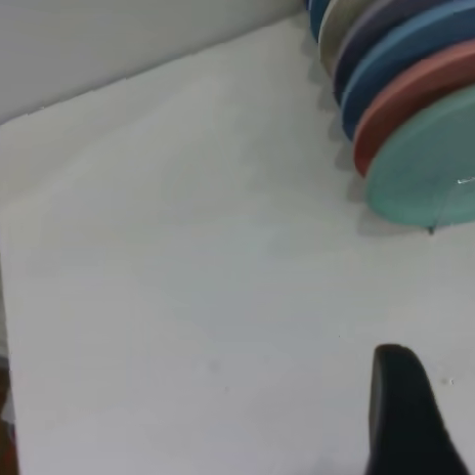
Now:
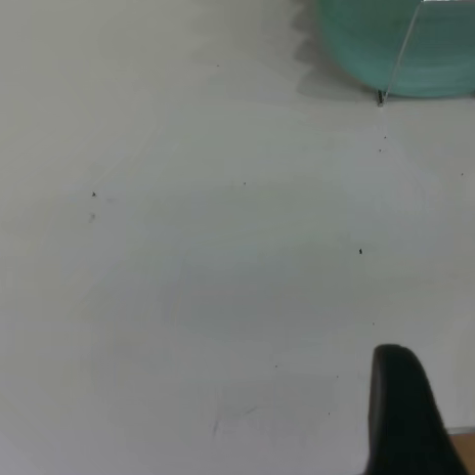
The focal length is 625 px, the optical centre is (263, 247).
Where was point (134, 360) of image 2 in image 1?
out of view
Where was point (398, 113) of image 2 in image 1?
[449, 238]
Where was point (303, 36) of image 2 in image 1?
[349, 177]
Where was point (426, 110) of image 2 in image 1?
[473, 230]
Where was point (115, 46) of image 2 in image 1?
[191, 222]
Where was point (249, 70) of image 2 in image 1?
[309, 221]
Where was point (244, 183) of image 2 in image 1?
[331, 334]
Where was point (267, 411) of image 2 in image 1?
out of view
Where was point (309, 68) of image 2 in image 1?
[361, 208]
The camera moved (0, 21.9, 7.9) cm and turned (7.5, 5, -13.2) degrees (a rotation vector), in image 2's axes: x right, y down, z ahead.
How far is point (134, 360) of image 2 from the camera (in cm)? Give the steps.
Match in image 1: out of view, so can't triangulate
Depth ≈ 44.6 cm
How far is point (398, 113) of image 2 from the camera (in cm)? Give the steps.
Match in image 1: (449, 238)
Lens distortion: small
Corrected for the turn = (449, 238) rotated by (-7.5, -5, 13.2) degrees = (381, 355)
Disparity in y = 355 - 113 = 242 px
Pixels from centre = 355 - 247 = 108 px
Depth = (focal length × move down - pixels from centre × move ahead) / disparity = (625 × 21.9 - 108 × 7.9) / 242 = (13687.5 - 853.2) / 242 = 12834.3 / 242 = 53.0 cm
